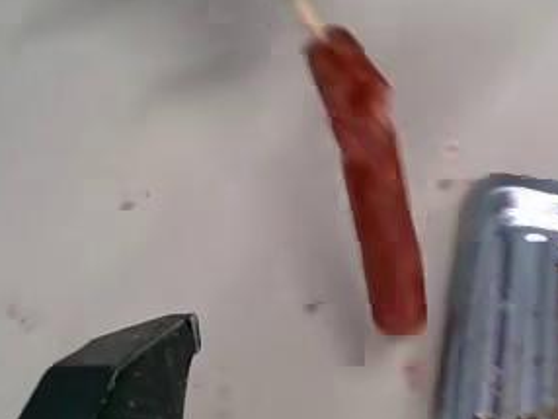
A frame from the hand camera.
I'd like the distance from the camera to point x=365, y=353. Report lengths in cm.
24.2
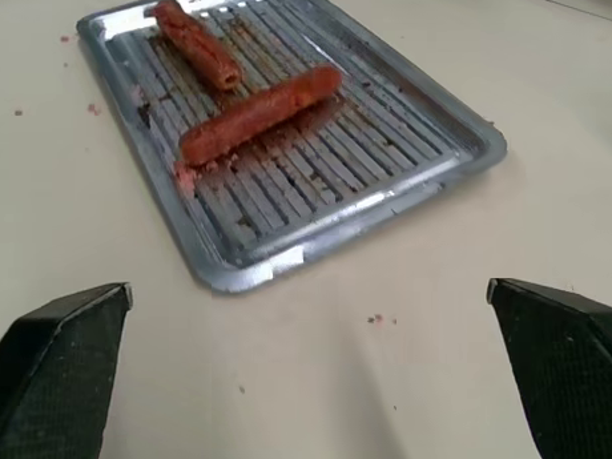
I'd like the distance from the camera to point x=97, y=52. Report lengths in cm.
30.2
